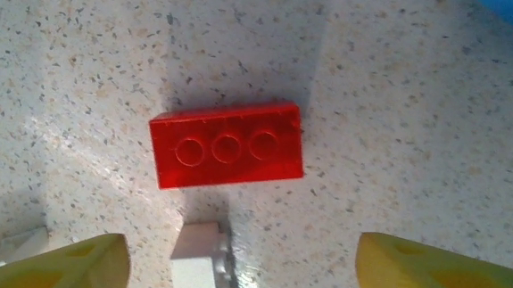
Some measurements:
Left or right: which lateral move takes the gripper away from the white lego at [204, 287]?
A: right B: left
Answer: A: right
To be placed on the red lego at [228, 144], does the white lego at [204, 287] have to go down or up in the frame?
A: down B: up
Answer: B: up
